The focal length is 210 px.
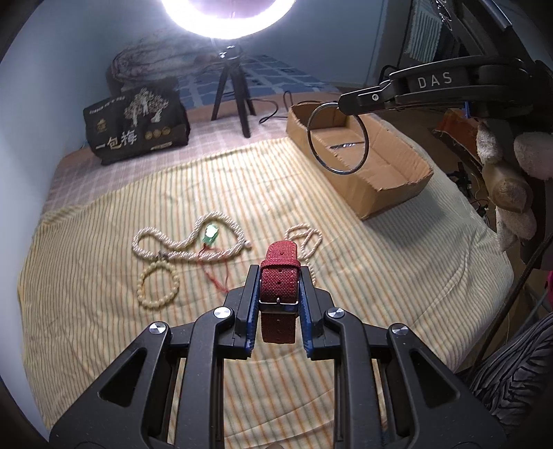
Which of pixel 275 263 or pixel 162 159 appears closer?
pixel 275 263

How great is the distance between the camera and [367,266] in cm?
24.8

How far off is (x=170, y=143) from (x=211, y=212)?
0.21 m

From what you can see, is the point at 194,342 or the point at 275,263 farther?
the point at 275,263

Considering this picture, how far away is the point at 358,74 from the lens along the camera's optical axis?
167.6cm

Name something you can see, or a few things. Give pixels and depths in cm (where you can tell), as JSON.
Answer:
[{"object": "red woven watch strap", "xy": [278, 283], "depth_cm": 10.0}, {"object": "thin dark bangle", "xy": [338, 137]}, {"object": "green pendant", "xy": [209, 235], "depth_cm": 26.4}, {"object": "long pearl necklace", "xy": [186, 241]}, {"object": "smaller pearl strand", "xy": [306, 239]}, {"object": "striped bedspread", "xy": [103, 262], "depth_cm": 22.1}]

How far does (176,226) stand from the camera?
0.27m

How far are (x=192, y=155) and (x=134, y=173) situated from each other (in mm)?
122

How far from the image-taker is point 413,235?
28.1cm

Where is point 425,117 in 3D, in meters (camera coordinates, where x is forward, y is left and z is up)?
(1.546, -1.451, 0.984)

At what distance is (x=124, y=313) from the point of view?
188mm

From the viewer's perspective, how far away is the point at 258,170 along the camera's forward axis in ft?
1.14

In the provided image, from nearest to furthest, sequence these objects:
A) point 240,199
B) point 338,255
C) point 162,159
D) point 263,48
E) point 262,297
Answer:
point 262,297 → point 338,255 → point 240,199 → point 162,159 → point 263,48

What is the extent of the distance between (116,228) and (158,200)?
8.4 cm

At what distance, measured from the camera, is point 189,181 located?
325mm

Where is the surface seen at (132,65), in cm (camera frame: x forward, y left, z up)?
(65.3, 70.7, 74.6)

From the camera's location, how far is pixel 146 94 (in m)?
0.30

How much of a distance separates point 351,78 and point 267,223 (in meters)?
2.14
